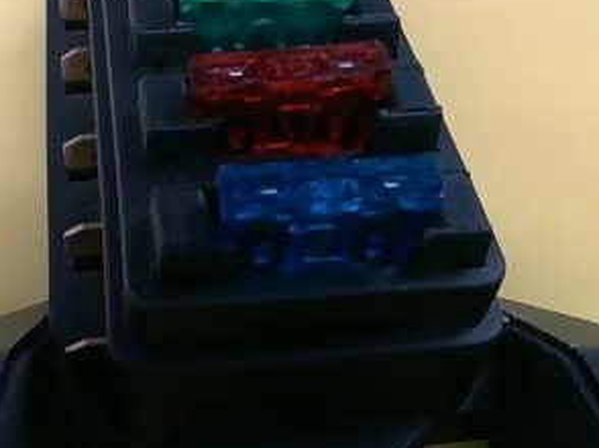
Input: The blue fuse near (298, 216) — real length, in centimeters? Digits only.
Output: 2.0
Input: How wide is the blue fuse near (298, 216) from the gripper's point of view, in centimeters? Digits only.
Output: 1.0
